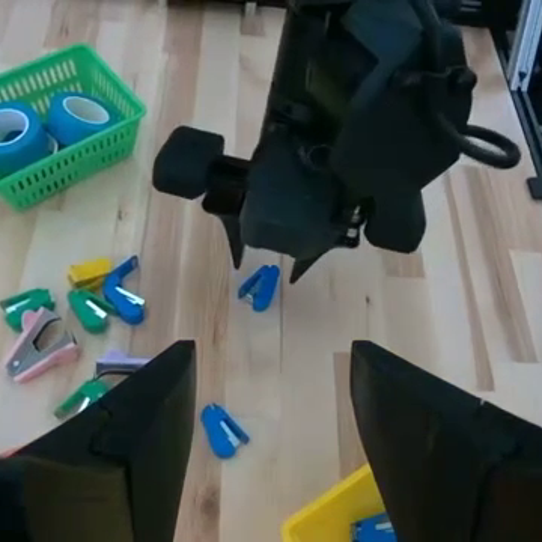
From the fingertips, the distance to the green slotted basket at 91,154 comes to 37.2 centimeters.
